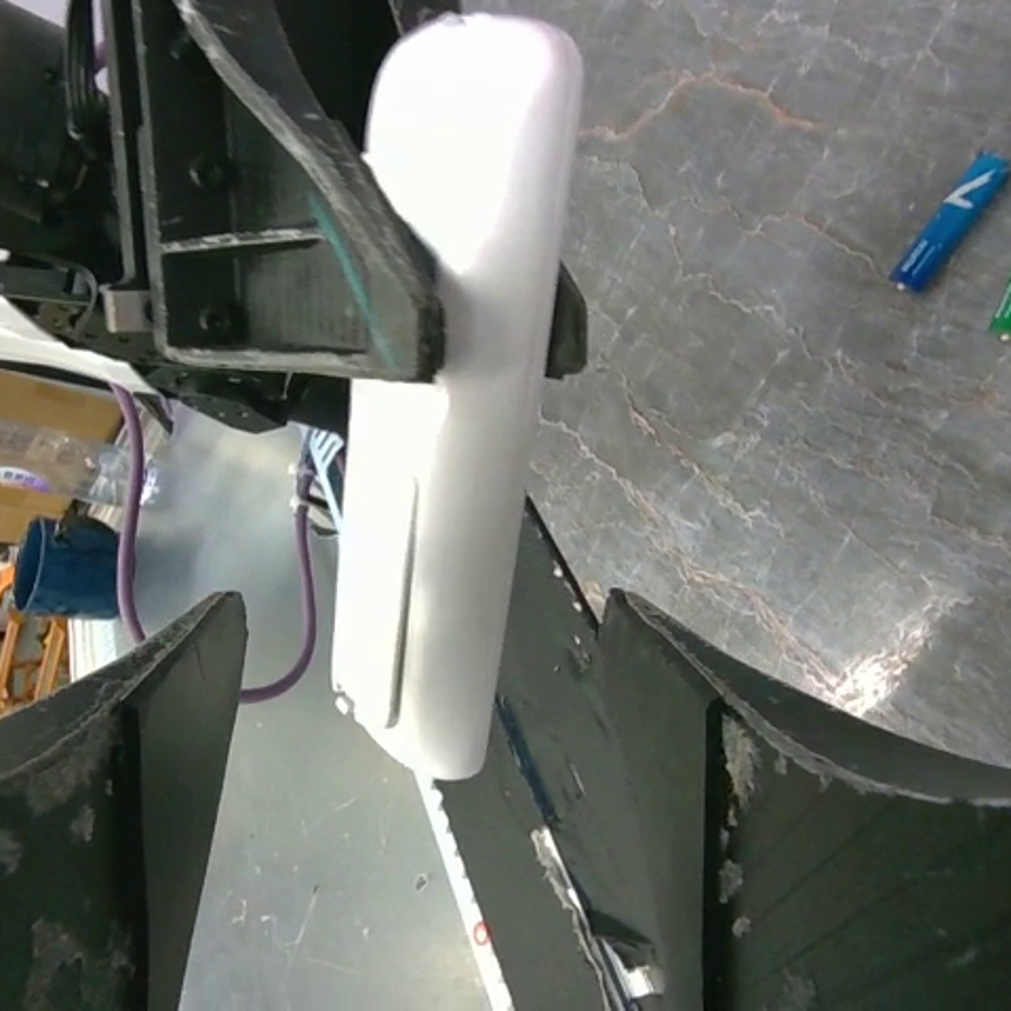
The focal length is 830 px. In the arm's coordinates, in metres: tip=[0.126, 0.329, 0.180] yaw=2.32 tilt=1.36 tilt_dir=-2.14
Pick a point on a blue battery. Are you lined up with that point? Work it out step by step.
Blue battery: at (980, 184)
Spot straight below the gripper: (424, 608)
Offset right in the picture ≈ 0.071 m
Offset up in the picture ≈ 0.137 m
Picture right, in the arm's axes = (cos(yaw), sin(yaw)) = (cos(2.32), sin(2.32)) = (-0.681, 0.732)
Picture up, in the arm's axes = (-sin(yaw), cos(yaw)) = (-0.732, -0.681)
Move = offset right * picture right + offset up * picture up = 0.071 * (-0.681, 0.732) + 0.137 * (-0.732, -0.681) = (-0.149, -0.041) m
New position = tip + move = (0.126, 0.329) + (-0.149, -0.041) = (-0.023, 0.288) m
Distance to move = sqrt((-0.149)^2 + (-0.041)^2) = 0.155 m
Lined up (within 0.02 m)? 0.155 >= 0.02, so no
